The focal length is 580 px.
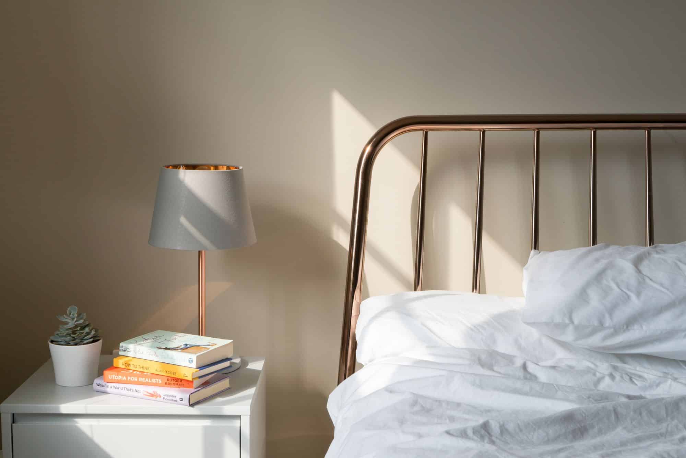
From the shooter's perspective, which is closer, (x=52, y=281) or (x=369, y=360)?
(x=369, y=360)

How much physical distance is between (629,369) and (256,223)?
1.03 metres

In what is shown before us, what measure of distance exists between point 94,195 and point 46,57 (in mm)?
397

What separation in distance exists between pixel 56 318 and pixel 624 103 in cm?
172

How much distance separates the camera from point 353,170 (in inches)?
66.1

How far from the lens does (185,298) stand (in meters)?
1.70

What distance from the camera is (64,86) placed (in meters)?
1.62

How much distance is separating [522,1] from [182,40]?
956mm

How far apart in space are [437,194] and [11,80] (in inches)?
48.4

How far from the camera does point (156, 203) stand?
4.64 feet

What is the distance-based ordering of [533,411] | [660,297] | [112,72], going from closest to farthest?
[533,411] < [660,297] < [112,72]

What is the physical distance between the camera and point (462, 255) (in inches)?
67.0

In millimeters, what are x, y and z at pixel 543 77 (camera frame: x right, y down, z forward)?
(569, -430, 1652)

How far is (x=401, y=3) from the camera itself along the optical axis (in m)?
1.62

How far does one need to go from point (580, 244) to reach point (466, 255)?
333mm

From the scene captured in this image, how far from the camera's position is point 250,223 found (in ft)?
4.79

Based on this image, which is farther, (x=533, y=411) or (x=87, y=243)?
(x=87, y=243)

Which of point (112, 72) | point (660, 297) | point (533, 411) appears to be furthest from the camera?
point (112, 72)

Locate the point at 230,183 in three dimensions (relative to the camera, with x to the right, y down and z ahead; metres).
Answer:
(-0.27, -0.11, 1.39)

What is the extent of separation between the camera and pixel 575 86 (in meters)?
1.66

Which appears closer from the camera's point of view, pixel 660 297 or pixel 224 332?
pixel 660 297

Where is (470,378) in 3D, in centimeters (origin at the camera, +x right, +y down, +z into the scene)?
(22, 27, 103)

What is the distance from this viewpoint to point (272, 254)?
5.59 ft
